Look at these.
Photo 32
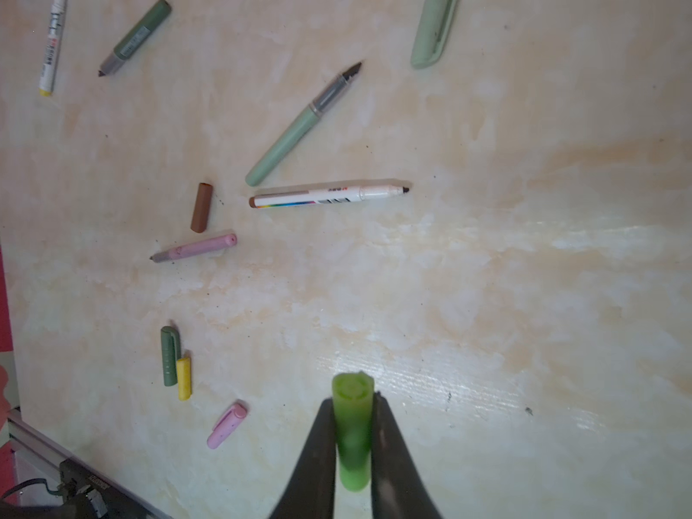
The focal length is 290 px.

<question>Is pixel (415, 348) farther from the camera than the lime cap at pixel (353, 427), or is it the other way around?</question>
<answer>Pixel (415, 348).</answer>
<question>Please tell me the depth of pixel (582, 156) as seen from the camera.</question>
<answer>0.147 metres.</answer>
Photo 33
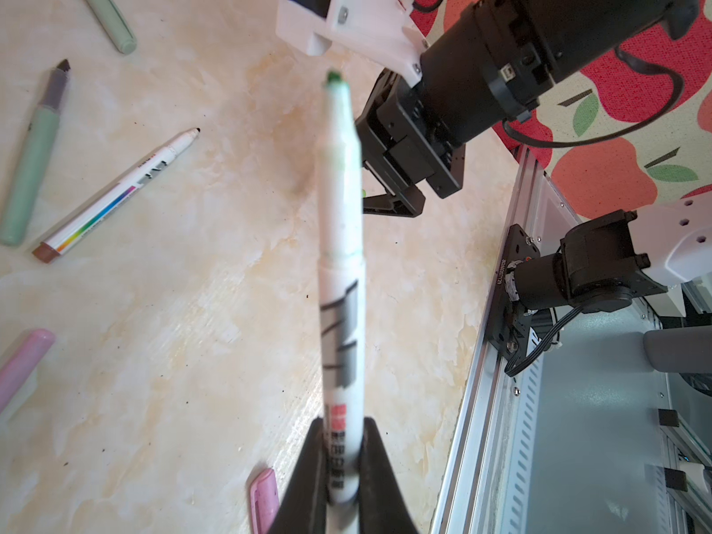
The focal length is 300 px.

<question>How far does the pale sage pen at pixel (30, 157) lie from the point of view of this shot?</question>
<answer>0.164 metres.</answer>
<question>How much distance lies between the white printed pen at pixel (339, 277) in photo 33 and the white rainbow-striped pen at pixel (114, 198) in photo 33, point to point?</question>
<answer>0.196 metres.</answer>
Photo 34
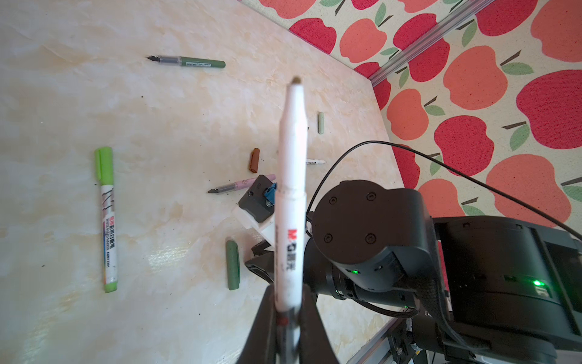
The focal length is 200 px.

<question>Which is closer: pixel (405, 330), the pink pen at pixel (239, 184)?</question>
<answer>The pink pen at pixel (239, 184).</answer>
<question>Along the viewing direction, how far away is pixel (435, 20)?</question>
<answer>0.683 metres.</answer>
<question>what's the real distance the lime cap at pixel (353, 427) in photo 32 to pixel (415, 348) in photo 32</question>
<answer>0.126 metres.</answer>
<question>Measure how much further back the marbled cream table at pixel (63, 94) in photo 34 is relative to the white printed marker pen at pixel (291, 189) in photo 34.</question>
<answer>0.160 metres.</answer>
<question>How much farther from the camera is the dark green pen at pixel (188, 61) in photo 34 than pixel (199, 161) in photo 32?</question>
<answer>0.051 metres.</answer>
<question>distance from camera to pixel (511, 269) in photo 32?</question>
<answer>0.169 metres.</answer>
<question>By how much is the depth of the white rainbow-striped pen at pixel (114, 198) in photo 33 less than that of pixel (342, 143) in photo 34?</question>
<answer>0.368 metres.</answer>
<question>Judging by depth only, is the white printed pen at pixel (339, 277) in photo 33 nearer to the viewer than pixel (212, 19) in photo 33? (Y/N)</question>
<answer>Y.</answer>
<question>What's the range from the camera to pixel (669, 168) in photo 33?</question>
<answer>0.532 metres.</answer>
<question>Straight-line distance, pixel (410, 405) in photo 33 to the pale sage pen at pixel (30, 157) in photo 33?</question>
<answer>0.326 metres.</answer>
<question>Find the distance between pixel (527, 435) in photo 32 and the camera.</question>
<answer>0.177 metres.</answer>
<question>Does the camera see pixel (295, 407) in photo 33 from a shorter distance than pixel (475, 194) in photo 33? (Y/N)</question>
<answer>Y.</answer>
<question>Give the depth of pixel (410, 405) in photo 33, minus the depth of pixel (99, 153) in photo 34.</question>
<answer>0.068 metres.</answer>
